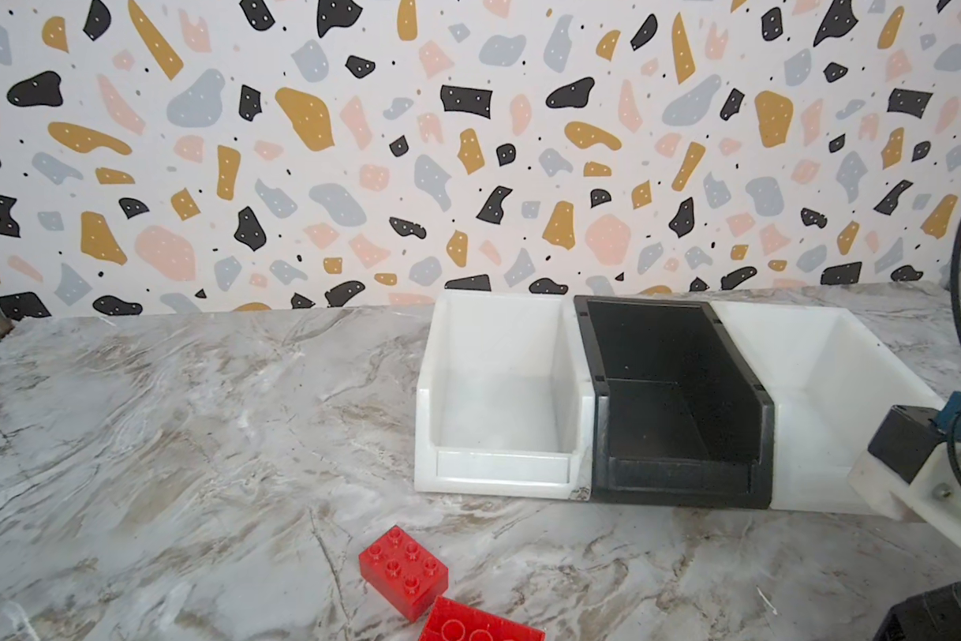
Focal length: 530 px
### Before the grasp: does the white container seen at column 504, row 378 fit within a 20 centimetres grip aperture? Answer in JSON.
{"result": true}

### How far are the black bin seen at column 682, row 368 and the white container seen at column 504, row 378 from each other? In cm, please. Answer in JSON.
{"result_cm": 16.6}

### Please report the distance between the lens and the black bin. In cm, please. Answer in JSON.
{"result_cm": 49.3}

